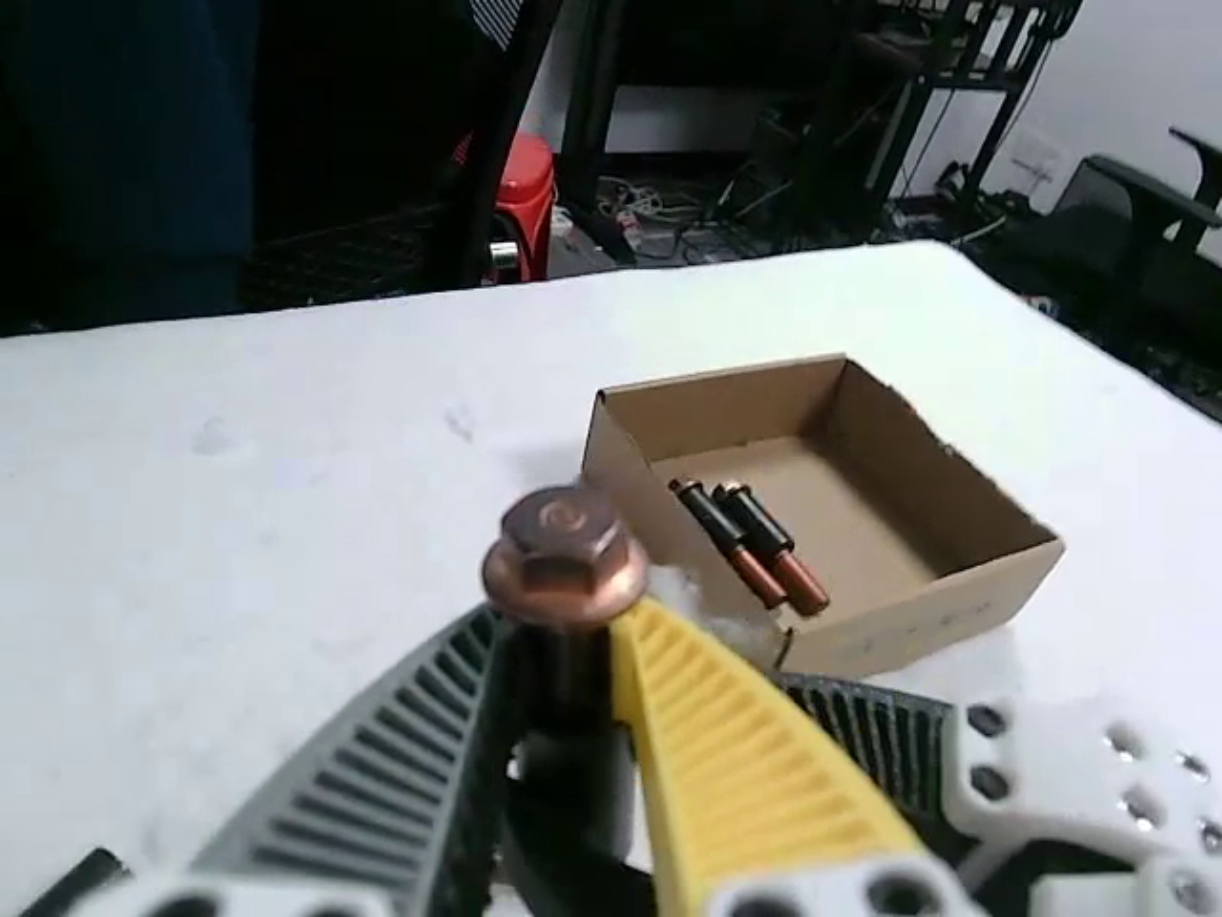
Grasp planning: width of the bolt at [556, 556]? 0.020 m.
